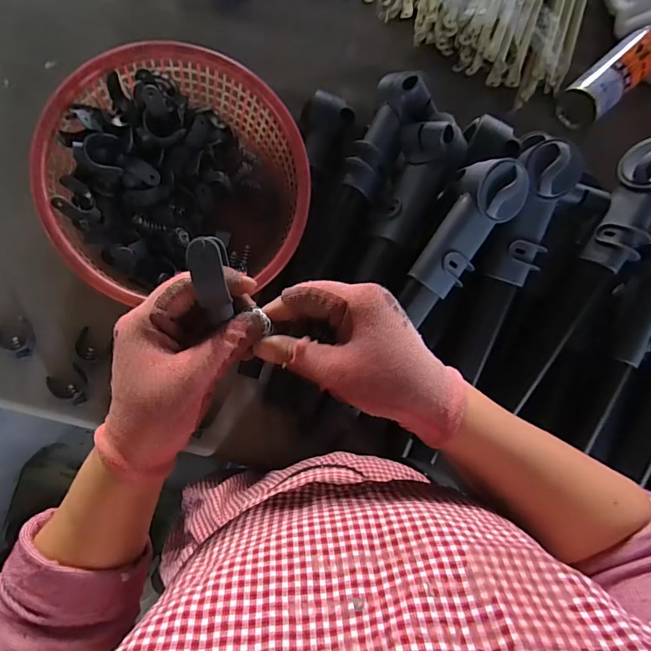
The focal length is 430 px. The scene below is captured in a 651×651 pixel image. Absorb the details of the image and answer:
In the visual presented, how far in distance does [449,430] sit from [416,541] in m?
0.07

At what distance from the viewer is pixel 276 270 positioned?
0.51 meters

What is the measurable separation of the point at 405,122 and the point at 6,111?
501 mm

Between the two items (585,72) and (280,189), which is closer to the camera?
(280,189)

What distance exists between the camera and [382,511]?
9.77 inches

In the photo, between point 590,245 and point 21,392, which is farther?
point 590,245

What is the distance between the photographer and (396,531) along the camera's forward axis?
0.23 m

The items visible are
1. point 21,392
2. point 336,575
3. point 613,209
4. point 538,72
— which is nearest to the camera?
point 336,575

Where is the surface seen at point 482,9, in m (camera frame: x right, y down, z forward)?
(0.216, -0.438, 0.649)

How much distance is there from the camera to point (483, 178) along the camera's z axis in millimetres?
489

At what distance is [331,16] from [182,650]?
2.520 ft

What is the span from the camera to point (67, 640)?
0.809 feet

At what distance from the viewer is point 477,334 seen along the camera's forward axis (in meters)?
0.55

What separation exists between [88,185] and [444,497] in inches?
19.48

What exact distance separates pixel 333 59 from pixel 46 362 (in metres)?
0.58

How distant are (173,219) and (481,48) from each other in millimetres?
502

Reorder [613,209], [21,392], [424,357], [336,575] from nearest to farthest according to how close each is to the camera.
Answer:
[336,575]
[424,357]
[21,392]
[613,209]

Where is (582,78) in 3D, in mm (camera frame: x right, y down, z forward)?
(378, -363, 691)

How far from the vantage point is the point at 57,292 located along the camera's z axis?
0.53 m

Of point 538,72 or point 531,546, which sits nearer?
point 531,546

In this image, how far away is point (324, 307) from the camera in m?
0.27

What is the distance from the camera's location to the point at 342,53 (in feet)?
2.15

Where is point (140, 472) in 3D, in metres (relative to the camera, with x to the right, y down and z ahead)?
(-0.114, 0.091, 0.250)
